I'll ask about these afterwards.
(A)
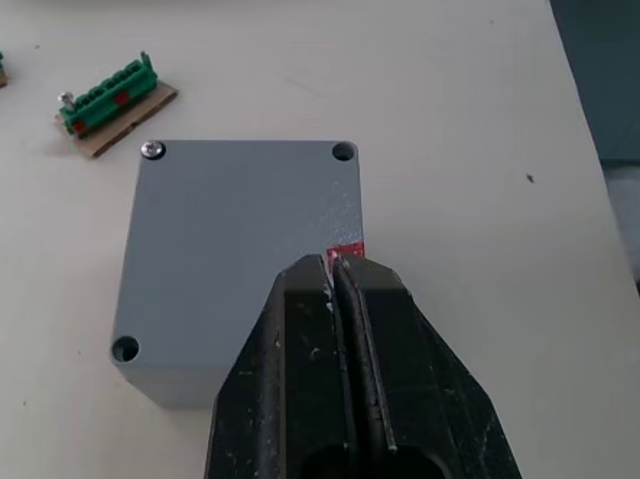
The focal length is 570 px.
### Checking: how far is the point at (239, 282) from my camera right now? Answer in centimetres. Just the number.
16.0

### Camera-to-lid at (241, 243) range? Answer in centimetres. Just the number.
16.6

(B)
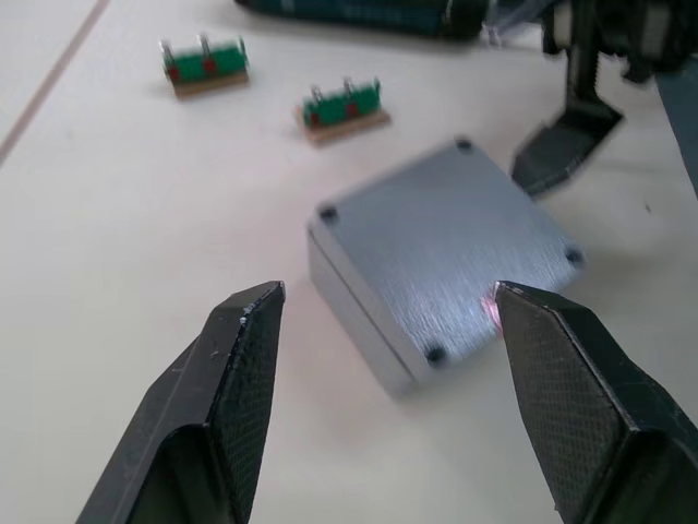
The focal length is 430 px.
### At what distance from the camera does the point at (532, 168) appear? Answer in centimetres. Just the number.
19.0

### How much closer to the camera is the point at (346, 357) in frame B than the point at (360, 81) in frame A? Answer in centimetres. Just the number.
8.6

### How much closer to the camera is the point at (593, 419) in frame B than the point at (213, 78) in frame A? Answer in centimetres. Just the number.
20.8

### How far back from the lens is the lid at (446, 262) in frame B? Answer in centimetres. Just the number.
15.0

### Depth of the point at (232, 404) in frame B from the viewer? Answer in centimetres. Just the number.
6.0

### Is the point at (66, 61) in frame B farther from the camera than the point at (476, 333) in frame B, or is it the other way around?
point at (66, 61) in frame B

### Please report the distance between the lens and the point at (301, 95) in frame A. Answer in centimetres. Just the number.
26.7

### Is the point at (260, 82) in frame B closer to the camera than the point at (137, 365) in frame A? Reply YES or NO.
NO

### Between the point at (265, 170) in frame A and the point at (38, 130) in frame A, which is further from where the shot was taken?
point at (38, 130) in frame A

